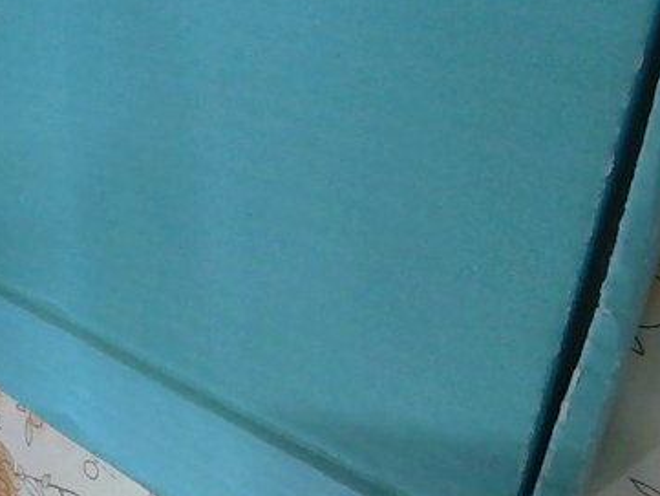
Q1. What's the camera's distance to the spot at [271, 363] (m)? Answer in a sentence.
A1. The spot at [271, 363] has a depth from the camera of 0.122 m.

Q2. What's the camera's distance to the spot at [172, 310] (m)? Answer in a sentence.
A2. The spot at [172, 310] has a depth from the camera of 0.135 m.

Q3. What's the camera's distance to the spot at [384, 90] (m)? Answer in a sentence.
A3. The spot at [384, 90] has a depth from the camera of 0.107 m.

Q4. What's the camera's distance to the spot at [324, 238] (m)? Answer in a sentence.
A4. The spot at [324, 238] has a depth from the camera of 0.114 m.

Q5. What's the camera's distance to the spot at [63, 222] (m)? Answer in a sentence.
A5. The spot at [63, 222] has a depth from the camera of 0.153 m.

